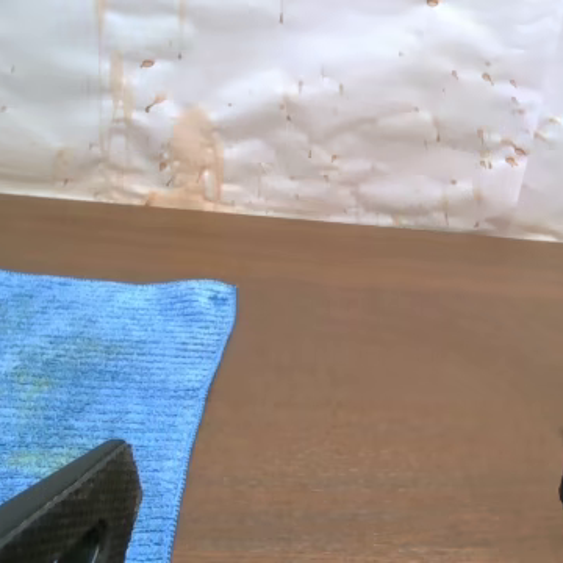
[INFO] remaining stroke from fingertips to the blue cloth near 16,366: 193 mm
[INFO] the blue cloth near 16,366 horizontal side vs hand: left
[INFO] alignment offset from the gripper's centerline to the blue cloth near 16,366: 229 mm left / 127 mm down
